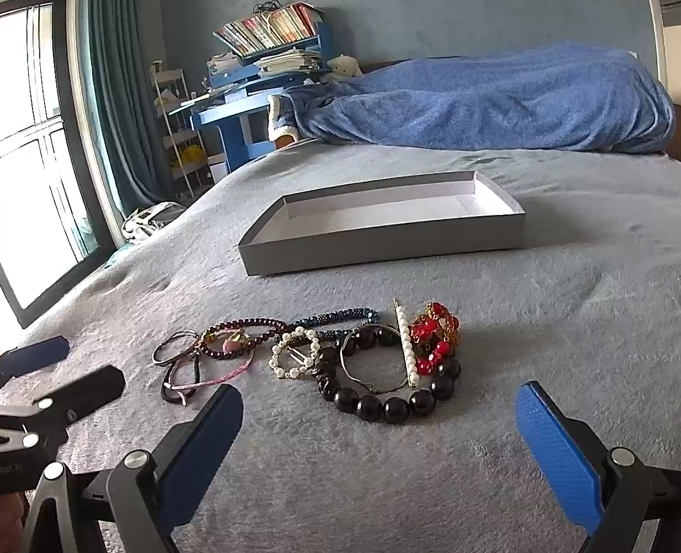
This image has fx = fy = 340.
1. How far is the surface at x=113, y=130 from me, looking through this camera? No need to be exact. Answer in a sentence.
The surface at x=113, y=130 lies at roughly 154 cm from the camera.
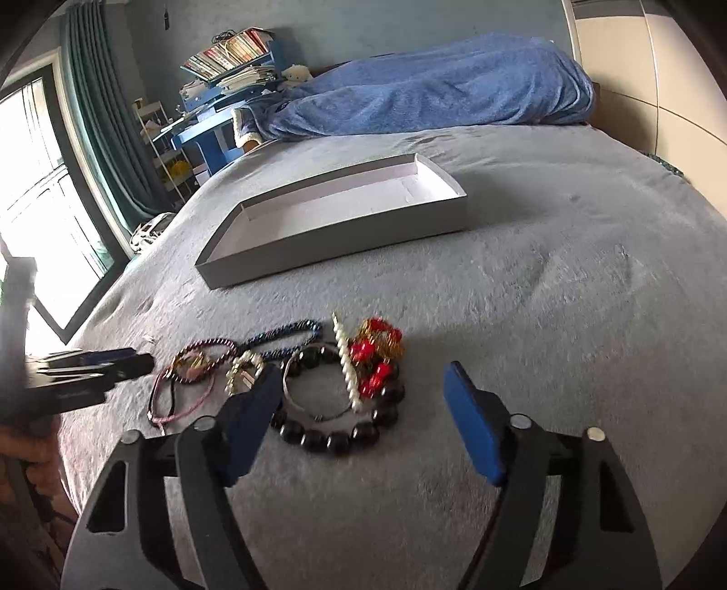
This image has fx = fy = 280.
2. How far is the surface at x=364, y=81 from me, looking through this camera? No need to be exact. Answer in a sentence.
The surface at x=364, y=81 lies at roughly 91 cm from the camera.
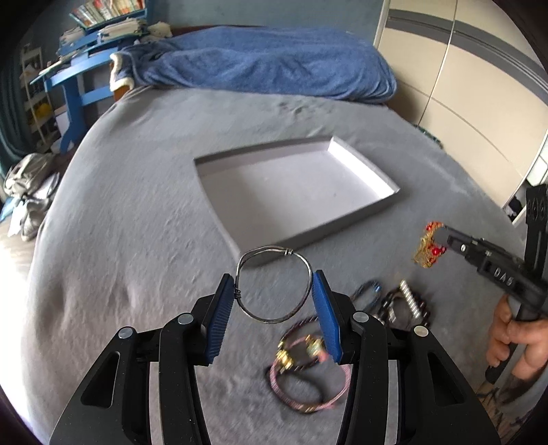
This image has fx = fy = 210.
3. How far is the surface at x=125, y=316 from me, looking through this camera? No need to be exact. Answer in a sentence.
The surface at x=125, y=316 lies at roughly 17 cm from the camera.
